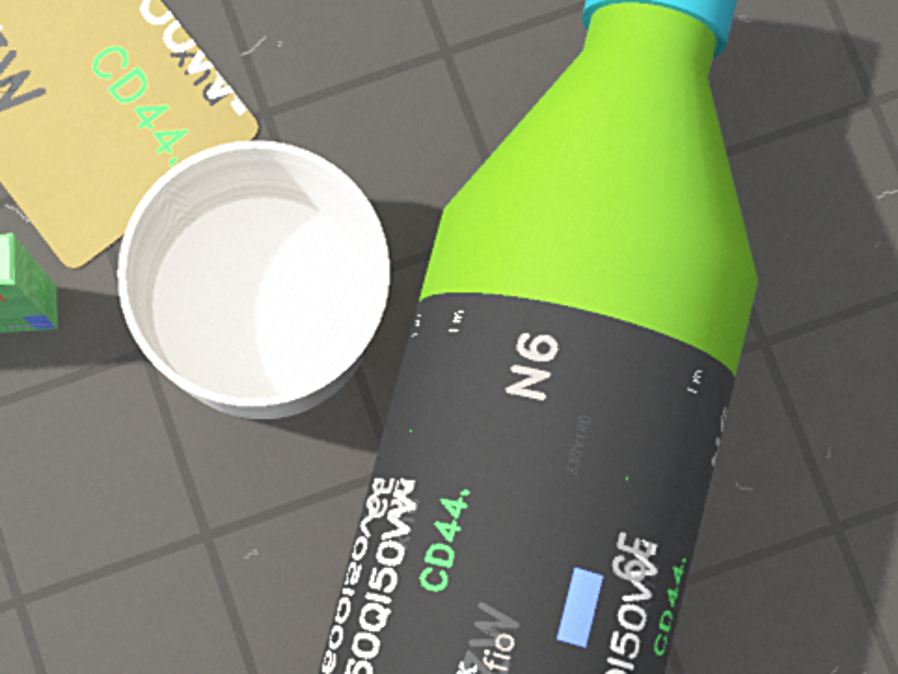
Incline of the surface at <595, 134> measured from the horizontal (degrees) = 31
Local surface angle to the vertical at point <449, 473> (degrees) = 57
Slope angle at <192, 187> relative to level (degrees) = 87
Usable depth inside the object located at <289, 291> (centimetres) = 3.1
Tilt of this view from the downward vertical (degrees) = 11
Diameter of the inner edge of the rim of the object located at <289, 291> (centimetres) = 5.2
